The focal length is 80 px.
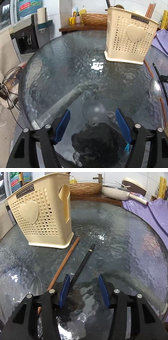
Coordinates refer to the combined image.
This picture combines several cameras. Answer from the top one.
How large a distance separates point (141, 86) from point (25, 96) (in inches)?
11.02

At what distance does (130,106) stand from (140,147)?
10.7 centimetres

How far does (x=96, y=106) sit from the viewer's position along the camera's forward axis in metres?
0.141

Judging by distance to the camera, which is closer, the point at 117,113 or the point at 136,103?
the point at 117,113

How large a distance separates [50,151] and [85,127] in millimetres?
82

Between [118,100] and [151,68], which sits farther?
[151,68]

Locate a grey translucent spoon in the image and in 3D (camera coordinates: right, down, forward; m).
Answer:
[94, 112], at (0.017, 0.048, 0.134)

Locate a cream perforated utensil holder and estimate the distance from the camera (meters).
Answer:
[130, 39], 0.168 meters

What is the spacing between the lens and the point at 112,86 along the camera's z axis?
0.169m

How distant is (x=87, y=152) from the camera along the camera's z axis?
0.089 meters

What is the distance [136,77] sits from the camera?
182 millimetres

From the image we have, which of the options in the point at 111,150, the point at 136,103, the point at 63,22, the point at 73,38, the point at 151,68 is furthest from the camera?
the point at 63,22

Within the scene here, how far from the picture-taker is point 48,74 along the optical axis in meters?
0.206

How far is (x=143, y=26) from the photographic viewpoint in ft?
0.424

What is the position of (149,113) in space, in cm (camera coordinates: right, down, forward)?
(12.5, 5.6, 11.7)

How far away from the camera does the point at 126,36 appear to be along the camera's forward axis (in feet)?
0.547

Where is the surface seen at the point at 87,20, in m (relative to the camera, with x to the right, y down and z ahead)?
(0.011, -0.660, 0.680)

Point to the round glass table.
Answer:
(66, 73)

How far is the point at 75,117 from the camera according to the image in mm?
130

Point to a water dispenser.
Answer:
(27, 35)

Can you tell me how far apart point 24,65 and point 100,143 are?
61.1 cm
